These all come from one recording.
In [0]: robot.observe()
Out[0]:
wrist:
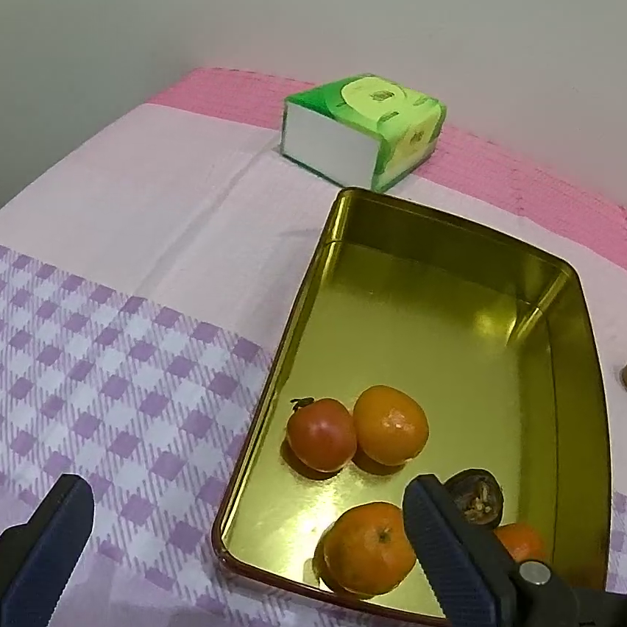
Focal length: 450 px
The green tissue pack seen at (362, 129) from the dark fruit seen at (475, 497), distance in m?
Straight line: 0.271 m.
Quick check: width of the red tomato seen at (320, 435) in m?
0.035 m or so.
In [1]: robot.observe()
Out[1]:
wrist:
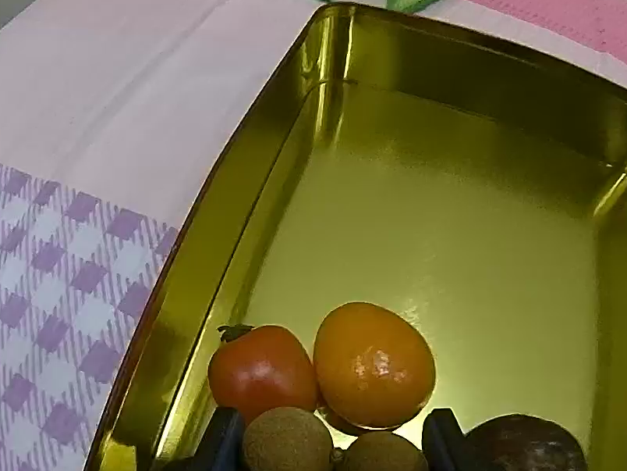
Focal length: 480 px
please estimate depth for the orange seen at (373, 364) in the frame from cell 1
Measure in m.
0.138 m.
